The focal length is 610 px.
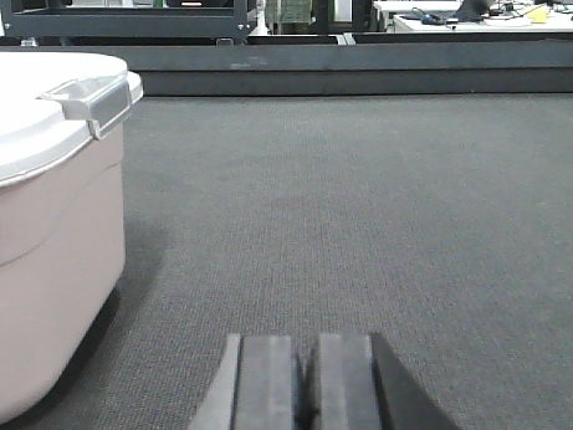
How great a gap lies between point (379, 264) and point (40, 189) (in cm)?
26.4

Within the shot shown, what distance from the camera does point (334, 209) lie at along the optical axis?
56.4 centimetres

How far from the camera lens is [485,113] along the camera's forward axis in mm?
862

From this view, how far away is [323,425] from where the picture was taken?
0.088 metres

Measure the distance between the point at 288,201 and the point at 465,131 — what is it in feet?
1.045

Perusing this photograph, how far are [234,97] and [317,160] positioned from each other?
15.60 inches

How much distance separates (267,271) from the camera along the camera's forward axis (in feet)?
1.483

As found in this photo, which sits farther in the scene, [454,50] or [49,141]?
[454,50]

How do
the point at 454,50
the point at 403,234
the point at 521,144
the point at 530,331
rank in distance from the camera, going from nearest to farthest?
1. the point at 530,331
2. the point at 403,234
3. the point at 521,144
4. the point at 454,50

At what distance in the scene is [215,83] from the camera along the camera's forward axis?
0.982m

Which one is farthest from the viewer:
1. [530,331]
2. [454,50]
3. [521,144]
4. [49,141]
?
[454,50]

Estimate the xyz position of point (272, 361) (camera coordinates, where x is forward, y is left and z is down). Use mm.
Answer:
(101, 2, 24)

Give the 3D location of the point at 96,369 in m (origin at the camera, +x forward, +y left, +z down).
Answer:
(0.345, 0.105, 0.086)

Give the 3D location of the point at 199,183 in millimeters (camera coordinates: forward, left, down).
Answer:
(636, 90, -33)

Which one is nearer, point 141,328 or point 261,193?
point 141,328

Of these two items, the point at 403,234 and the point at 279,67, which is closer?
the point at 403,234

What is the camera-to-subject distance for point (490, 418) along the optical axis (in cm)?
30.3

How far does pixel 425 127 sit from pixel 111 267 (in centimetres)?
53.4

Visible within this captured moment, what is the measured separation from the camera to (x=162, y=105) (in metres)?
1.008

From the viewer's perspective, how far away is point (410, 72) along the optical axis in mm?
964

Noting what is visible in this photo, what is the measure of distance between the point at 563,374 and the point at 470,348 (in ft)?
0.164

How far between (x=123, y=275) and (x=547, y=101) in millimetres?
728

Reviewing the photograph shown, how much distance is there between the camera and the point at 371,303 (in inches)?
15.99
